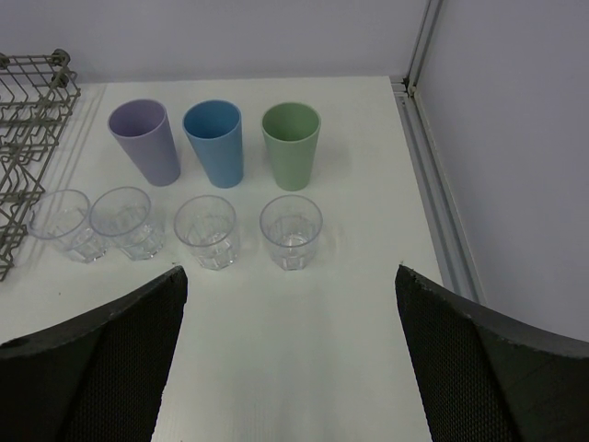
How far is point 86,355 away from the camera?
0.077m

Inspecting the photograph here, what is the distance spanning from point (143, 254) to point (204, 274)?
0.099 meters

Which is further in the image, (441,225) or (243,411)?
(441,225)

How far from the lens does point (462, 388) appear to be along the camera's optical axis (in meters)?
0.088

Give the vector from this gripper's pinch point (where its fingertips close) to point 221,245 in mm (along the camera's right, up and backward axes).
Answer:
(-95, -11, -341)

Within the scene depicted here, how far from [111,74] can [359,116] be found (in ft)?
1.769

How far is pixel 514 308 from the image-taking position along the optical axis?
467 mm

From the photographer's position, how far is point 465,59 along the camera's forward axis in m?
0.582

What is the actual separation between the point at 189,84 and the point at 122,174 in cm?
26.4

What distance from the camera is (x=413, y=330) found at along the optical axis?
0.403 feet

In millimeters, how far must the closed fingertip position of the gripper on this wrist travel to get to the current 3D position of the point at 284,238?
414

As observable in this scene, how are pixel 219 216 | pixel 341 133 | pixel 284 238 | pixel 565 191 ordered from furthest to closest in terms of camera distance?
pixel 341 133 > pixel 284 238 > pixel 219 216 > pixel 565 191

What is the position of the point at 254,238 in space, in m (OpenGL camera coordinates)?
(-0.060, -0.025, -0.563)

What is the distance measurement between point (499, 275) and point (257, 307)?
34.4 centimetres

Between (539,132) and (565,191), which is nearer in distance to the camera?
(565,191)

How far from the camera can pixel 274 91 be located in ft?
2.480

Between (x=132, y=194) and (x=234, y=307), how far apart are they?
8.57 inches

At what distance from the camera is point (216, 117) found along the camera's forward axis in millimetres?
567

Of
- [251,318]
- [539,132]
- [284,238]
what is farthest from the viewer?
[284,238]

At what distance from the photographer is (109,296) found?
0.514 meters

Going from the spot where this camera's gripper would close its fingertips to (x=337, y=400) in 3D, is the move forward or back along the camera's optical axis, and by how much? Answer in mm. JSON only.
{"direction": "forward", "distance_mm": 289}

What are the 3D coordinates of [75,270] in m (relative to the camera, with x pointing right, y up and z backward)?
(-0.328, -0.073, -0.537)

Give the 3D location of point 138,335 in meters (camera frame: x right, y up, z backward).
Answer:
(-0.044, -0.032, -0.102)

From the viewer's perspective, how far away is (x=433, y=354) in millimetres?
106

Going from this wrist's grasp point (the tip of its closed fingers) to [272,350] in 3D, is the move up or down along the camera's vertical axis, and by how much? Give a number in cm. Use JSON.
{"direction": "down", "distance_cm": 14.8}

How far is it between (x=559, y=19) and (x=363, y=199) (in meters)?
0.329

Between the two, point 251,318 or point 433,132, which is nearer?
point 251,318
